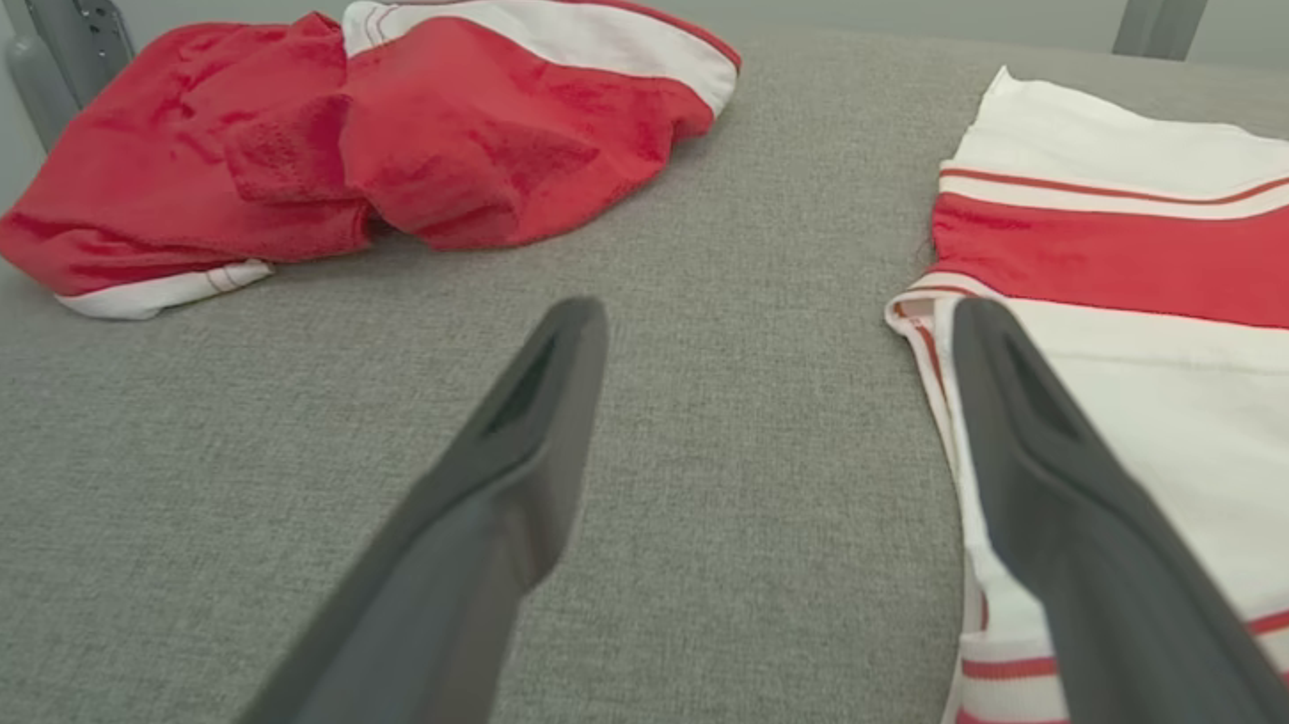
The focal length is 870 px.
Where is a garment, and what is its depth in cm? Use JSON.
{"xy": [471, 116], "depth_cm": 28.3}
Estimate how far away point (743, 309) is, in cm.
28.4
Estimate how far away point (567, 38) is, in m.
0.35
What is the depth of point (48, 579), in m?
0.20
